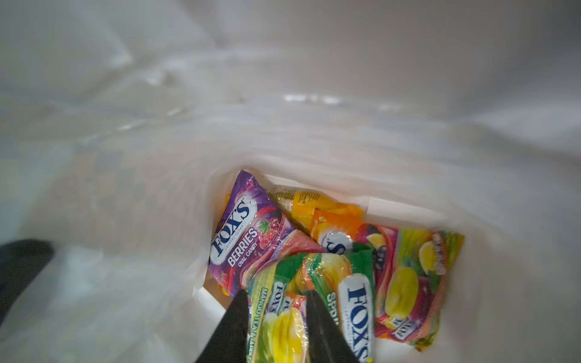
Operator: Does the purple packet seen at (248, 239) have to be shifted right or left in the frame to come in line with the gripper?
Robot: right
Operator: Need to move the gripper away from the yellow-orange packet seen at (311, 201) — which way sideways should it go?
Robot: left
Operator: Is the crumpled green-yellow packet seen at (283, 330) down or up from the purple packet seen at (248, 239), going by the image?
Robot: down
